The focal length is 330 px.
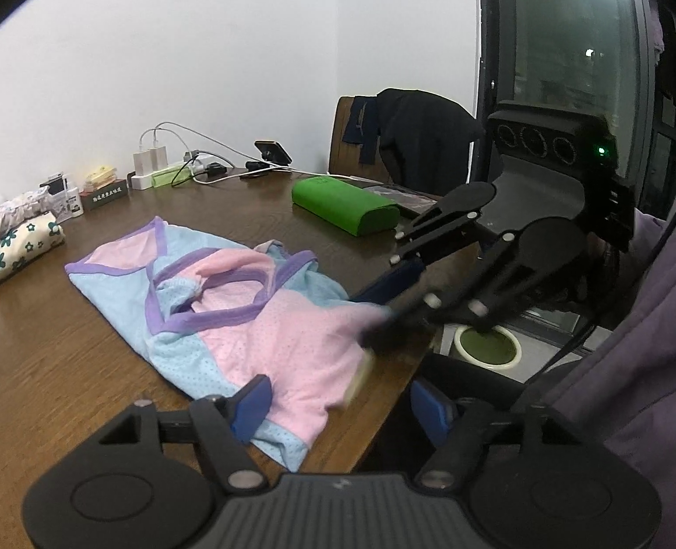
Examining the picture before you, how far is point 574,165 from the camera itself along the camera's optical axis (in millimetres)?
147

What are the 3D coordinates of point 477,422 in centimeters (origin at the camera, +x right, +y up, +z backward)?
(4.1, -4.3, -8.3)

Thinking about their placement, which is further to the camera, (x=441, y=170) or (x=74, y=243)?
(x=441, y=170)

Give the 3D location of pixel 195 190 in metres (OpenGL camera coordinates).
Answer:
(-0.268, 0.163, -0.561)

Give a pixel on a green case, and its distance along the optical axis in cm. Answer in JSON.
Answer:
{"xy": [343, 205], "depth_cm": 37.0}

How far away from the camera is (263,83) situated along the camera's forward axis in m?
0.940

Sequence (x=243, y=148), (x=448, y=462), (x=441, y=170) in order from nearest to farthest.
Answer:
(x=448, y=462) → (x=441, y=170) → (x=243, y=148)

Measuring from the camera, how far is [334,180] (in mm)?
438

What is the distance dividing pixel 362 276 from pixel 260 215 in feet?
0.651

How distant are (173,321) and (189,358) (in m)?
0.028

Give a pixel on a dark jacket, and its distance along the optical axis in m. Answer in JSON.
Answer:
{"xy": [409, 135], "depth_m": 0.815}

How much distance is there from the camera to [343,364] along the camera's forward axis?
0.172 meters

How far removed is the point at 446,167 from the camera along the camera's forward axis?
793mm

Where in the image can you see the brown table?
(57, 363)

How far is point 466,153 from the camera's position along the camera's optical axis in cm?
76.5

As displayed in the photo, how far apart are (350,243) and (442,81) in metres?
1.060

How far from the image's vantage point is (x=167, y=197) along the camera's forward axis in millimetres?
536

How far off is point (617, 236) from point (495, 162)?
1081 millimetres

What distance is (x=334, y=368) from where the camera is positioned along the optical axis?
168mm

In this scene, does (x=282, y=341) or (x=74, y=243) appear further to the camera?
(x=74, y=243)
